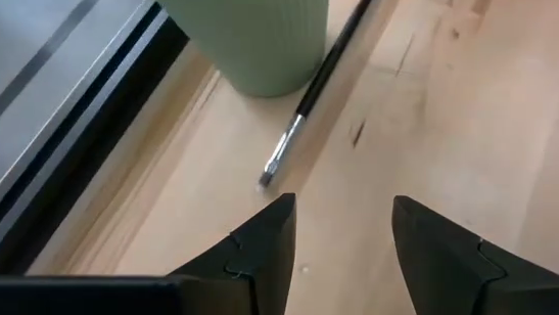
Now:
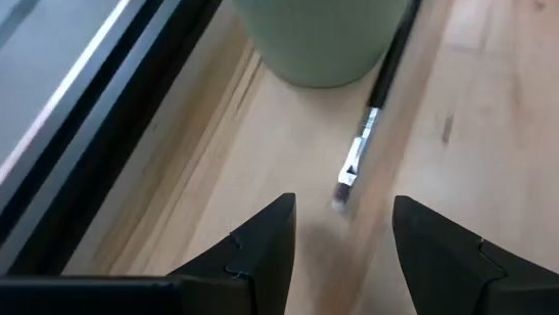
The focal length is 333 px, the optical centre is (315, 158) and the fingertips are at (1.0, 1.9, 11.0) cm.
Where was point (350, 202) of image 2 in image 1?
[270, 187]
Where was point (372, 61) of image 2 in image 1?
[306, 77]
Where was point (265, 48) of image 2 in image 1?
[220, 66]
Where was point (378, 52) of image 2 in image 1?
[312, 70]
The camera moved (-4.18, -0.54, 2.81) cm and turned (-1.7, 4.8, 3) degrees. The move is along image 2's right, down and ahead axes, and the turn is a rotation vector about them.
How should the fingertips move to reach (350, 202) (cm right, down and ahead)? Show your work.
Match in image 1: (270, 187)
Lens distortion: small
With the camera's turn undone = (270, 187) rotated by (1.7, -4.8, -3) degrees = (243, 181)
Shift in x = 243 - 350 = -107 px
Pixels from centre = 243 - 315 = -72 px
Depth = (focal length * move right - pixels from centre * move ahead) / shift = (333 * (-4.18) - (-72) * 2.81) / (-107) = (-1391.94 - (-202.32)) / (-107) = -1189.62 / (-107) = 11.1 cm
Right of the camera = (x - centre x) * depth / focal length = (350 - 315) * 11.1 / 333 = 1.2 cm
Down from the camera = (y - centre y) * depth / focal length = (202 - 158) * 11.1 / 333 = 1.5 cm
Offset = (right, down, depth) - fingertips = (1.2, 1.5, 11.1) - (1.0, 1.9, 11.0) = (0.2, -0.4, 0.1) cm
Between the fingers? yes
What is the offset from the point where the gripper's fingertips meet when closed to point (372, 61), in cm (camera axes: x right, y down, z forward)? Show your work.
Match in image 1: (306, 77)
Lens distortion: small
With the camera's turn undone = (306, 77) rotated by (1.7, -4.8, -3) degrees = (273, 67)
Shift in x = 273 - 372 = -99 px
Pixels from centre = 273 - 315 = -42 px
Depth = (focal length * move right - pixels from centre * move ahead) / shift = (333 * (-4.18) - (-42) * 2.81) / (-99) = (-1391.94 - (-118.02)) / (-99) = -1273.92 / (-99) = 12.9 cm
Right of the camera = (x - centre x) * depth / focal length = (372 - 315) * 12.9 / 333 = 2.2 cm
Down from the camera = (y - centre y) * depth / focal length = (61 - 158) * 12.9 / 333 = -3.8 cm
Offset = (right, down, depth) - fingertips = (2.2, -3.8, 12.9) - (1.0, 1.9, 11.0) = (1.2, -5.7, 1.9) cm
Between the fingers? no
